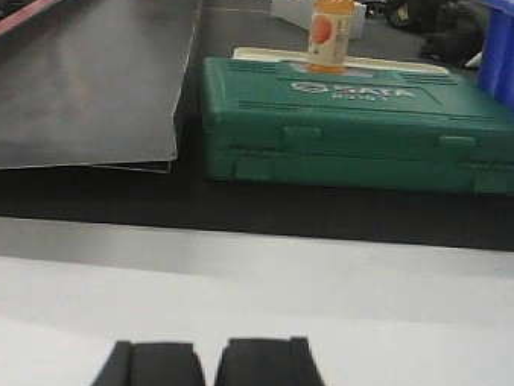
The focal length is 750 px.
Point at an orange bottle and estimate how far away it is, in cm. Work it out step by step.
Position in the image: (336, 5)
Endpoints: (313, 8), (351, 14)
Apparent span = √((351 − 313)² + (14 − 8)²) = 38 px
True span ≈ 6.0 cm
Depth = focal length × true span ÷ apparent span = 750 × 6.0 ÷ 38 = 118.4 cm
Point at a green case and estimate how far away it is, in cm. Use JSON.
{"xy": [373, 128], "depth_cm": 74.3}
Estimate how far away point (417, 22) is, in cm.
185.7
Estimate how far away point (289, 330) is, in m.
0.576
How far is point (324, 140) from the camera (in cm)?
74.3
